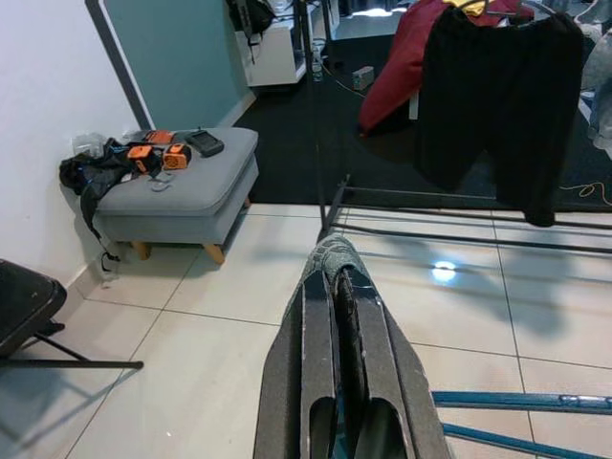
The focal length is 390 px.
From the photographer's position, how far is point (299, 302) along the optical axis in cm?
8.5

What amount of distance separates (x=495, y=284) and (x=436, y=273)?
175mm

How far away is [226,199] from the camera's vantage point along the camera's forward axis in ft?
4.161

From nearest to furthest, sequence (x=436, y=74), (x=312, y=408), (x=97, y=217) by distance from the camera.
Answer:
1. (x=312, y=408)
2. (x=436, y=74)
3. (x=97, y=217)

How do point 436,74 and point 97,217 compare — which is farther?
point 97,217

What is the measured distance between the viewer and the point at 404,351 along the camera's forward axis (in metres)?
0.076

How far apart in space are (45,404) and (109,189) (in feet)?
2.032

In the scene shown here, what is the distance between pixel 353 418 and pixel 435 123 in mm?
988

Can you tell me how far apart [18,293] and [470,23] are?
1193 millimetres

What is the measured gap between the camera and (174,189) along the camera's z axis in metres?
1.169

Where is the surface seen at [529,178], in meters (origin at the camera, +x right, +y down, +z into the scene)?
(0.512, -0.116, 0.894)

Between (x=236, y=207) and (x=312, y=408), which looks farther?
(x=236, y=207)

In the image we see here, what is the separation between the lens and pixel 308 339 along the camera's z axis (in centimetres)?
7.5

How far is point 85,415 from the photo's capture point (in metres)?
1.004

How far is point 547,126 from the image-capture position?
81.3cm

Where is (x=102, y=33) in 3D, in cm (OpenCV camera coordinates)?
(-71.0, -67.4, 133.7)

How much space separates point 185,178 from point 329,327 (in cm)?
120.7

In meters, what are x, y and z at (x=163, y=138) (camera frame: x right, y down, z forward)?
(-0.522, -0.328, 1.407)

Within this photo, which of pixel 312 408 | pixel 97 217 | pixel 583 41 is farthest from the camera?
pixel 97 217

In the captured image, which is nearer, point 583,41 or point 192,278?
point 583,41

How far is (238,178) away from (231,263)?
0.980 feet

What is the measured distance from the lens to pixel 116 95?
1.405 meters

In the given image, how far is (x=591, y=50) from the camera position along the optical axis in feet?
2.578
